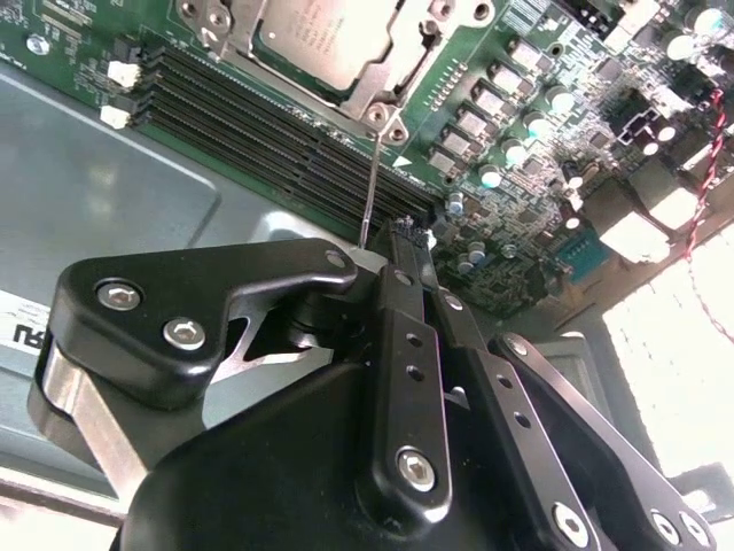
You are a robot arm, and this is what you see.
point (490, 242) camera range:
9.1 inches
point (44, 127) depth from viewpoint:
7.3 inches
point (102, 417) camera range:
2.6 inches
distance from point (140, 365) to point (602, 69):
7.3 inches
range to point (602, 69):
6.7 inches
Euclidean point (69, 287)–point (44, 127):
6.2 inches
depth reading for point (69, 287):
2.7 inches
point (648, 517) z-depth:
3.0 inches
